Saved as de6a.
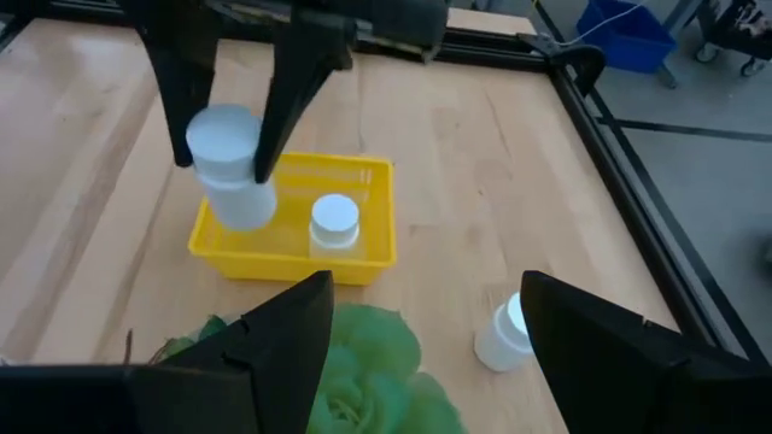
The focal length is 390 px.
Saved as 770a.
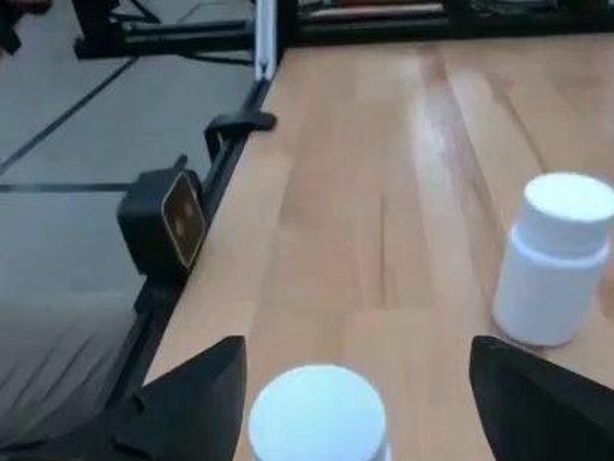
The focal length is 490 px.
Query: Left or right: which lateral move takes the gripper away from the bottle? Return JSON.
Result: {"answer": "left"}
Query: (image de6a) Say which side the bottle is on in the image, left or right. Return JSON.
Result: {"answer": "left"}
